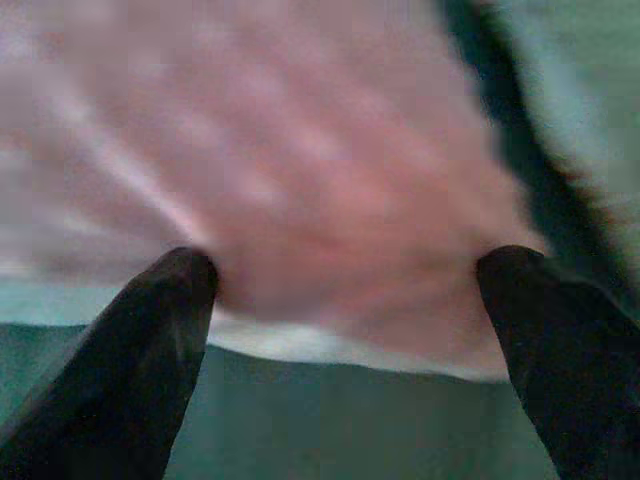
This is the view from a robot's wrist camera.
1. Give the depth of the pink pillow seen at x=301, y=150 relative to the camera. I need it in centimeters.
10.1 centimeters
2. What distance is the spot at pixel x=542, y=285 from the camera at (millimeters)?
75 millimeters
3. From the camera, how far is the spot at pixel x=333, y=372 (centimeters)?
10.6 centimeters
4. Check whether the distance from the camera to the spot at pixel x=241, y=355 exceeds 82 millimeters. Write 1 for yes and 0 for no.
1
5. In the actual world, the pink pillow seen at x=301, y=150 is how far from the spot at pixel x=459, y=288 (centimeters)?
5.2 centimeters
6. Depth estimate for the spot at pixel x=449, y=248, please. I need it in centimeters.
9.7 centimeters
